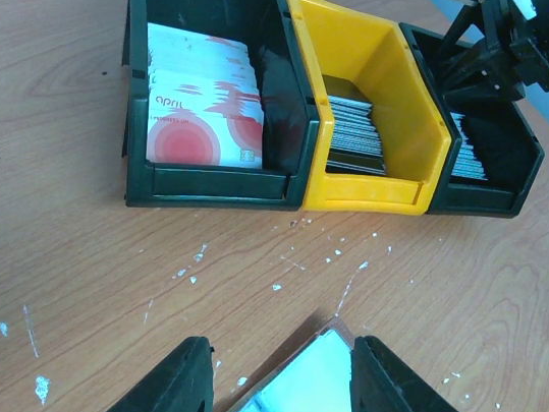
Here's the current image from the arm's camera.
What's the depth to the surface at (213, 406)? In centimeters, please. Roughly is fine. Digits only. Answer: 23
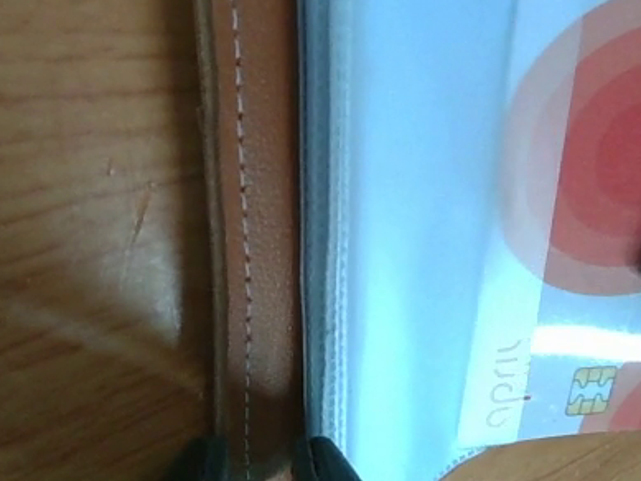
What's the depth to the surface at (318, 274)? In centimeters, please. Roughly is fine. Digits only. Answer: 9
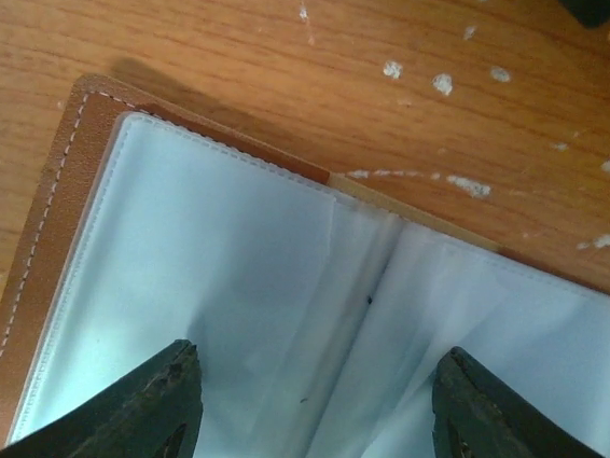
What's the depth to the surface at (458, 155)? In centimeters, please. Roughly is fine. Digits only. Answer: 10
